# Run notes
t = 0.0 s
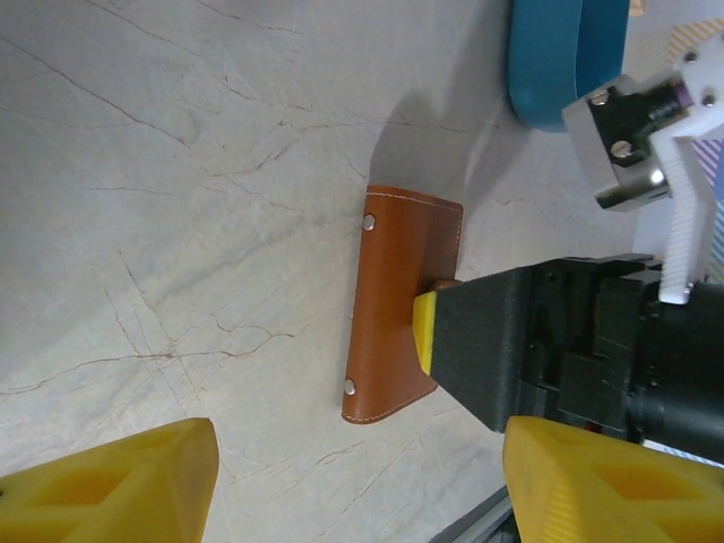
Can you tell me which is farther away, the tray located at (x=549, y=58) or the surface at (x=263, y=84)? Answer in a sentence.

Of the pair the tray located at (x=549, y=58) and the surface at (x=263, y=84), the one farther out is the tray located at (x=549, y=58).

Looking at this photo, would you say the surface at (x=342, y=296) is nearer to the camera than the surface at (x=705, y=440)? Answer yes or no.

no

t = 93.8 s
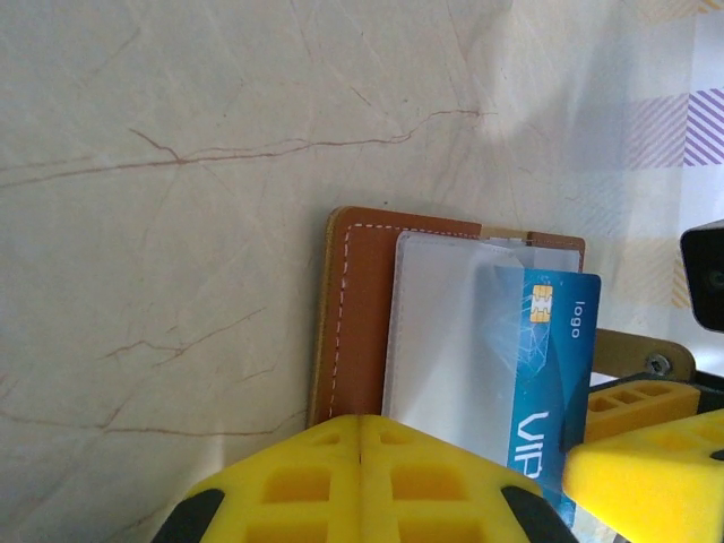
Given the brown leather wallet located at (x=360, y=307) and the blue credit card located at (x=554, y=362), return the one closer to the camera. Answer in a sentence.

Measured from the camera, the closer of the brown leather wallet located at (x=360, y=307) and the blue credit card located at (x=554, y=362) is the brown leather wallet.

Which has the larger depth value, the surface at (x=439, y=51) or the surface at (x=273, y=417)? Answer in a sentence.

Of the pair the surface at (x=439, y=51) and the surface at (x=273, y=417), the one farther out is the surface at (x=439, y=51).

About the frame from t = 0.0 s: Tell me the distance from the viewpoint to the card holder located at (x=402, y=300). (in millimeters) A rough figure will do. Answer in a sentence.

The distance from the camera to the card holder located at (x=402, y=300) comes out to 205 millimeters.

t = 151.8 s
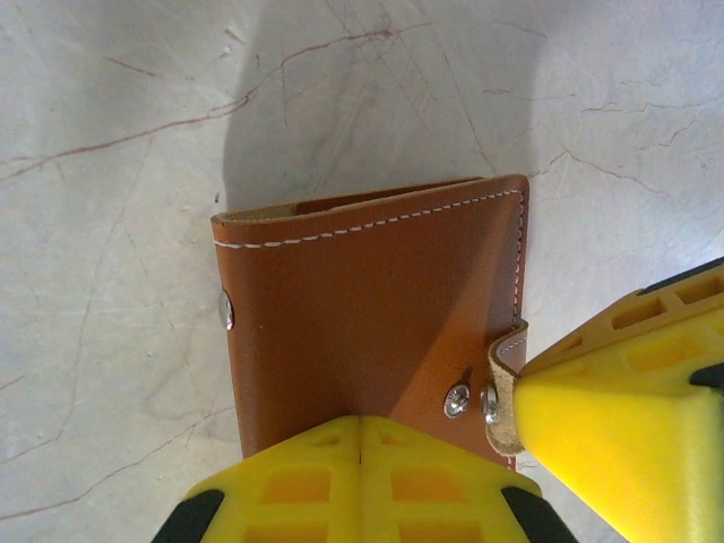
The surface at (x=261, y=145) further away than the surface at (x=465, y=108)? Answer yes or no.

no

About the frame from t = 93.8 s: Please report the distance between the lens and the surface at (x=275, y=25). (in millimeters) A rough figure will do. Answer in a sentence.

The estimated depth of the surface at (x=275, y=25) from the camera is 77 millimeters.

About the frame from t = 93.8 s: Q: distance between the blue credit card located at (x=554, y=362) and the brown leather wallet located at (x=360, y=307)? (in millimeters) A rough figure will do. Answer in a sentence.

From the blue credit card located at (x=554, y=362) to the brown leather wallet located at (x=360, y=307) it is 73 millimeters.

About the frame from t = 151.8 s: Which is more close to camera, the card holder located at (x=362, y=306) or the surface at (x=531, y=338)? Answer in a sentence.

Looking at the card holder located at (x=362, y=306) and the surface at (x=531, y=338), the camera sits closer to the card holder located at (x=362, y=306).

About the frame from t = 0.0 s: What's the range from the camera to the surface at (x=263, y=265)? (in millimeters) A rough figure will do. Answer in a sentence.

The depth of the surface at (x=263, y=265) is 165 millimeters.

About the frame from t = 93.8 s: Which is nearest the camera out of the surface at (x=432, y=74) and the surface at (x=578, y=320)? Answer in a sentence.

Comparing the surface at (x=432, y=74) and the surface at (x=578, y=320), the smaller distance from the camera belongs to the surface at (x=432, y=74).

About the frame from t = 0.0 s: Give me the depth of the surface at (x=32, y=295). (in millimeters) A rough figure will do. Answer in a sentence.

The surface at (x=32, y=295) appears at a camera distance of 113 millimeters.

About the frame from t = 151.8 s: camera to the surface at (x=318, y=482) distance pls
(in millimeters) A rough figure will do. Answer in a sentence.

The z-distance from the camera to the surface at (x=318, y=482) is 71 millimeters.

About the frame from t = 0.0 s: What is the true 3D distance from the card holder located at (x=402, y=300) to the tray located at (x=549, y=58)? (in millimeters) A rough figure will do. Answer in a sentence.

Going straight from the card holder located at (x=402, y=300) to the tray located at (x=549, y=58) covers 167 millimeters.

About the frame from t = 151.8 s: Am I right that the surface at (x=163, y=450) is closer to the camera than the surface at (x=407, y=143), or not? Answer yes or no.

yes

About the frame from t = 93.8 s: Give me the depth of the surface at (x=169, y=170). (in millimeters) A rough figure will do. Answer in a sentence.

The z-distance from the camera to the surface at (x=169, y=170) is 66 millimeters.

